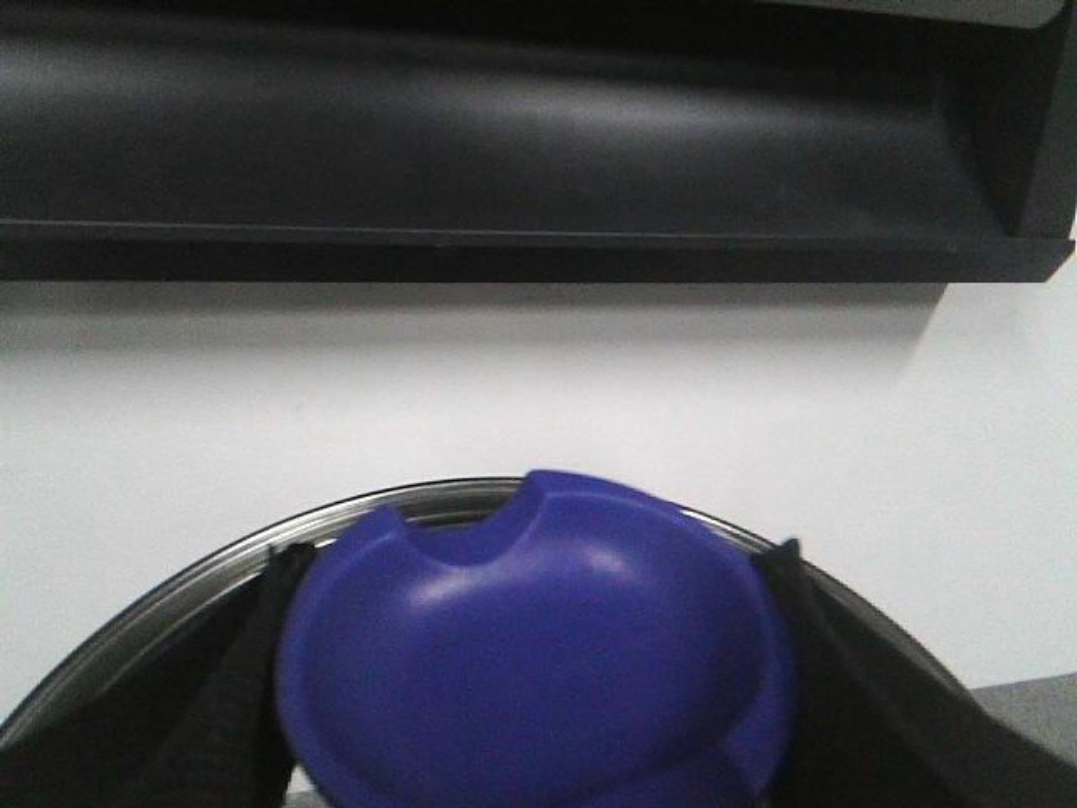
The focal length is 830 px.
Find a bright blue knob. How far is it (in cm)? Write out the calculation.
Location: (578, 648)
Endpoints: (281, 639), (788, 639)
Apparent span = 788 - 281 = 507 px
Physical span ≈ 5.6 cm
Distance = focal length × physical span / apparent span = 830 × 5.6 / 507 = 9.2 cm
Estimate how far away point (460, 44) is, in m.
0.37
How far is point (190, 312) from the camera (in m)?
0.39
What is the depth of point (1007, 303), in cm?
50.9
